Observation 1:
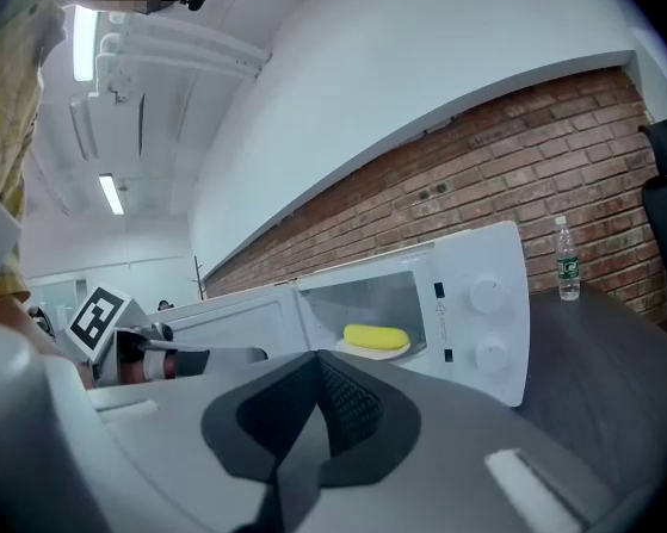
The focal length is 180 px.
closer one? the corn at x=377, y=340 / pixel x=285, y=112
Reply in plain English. The corn at x=377, y=340 is the nearer one.
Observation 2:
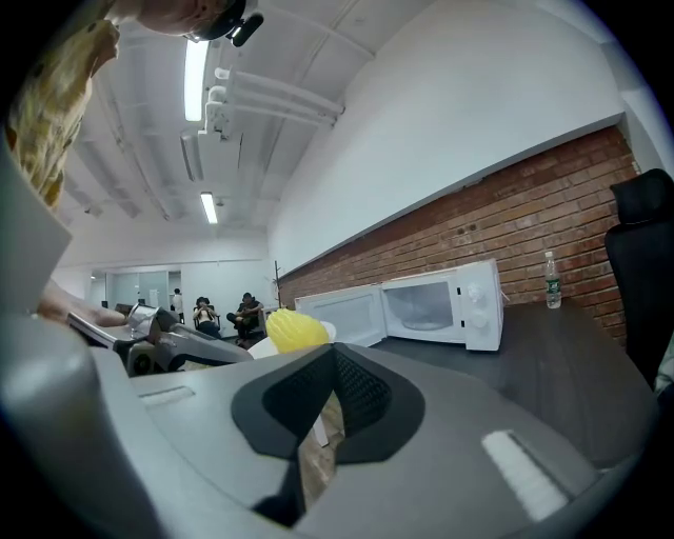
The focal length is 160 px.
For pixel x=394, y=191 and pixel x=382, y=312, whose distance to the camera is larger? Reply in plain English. I'd go with pixel x=394, y=191.
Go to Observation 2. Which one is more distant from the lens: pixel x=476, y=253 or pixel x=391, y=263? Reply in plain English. pixel x=391, y=263
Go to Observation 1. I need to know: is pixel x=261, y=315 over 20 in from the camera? No
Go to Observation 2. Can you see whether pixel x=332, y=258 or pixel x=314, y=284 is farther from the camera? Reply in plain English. The more distant is pixel x=314, y=284.
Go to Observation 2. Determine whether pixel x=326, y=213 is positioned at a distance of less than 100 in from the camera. Yes
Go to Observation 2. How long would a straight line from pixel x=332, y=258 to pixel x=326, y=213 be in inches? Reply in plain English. I get 21.0 in.
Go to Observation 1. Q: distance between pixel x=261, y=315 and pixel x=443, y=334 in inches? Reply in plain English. approx 13.7 in
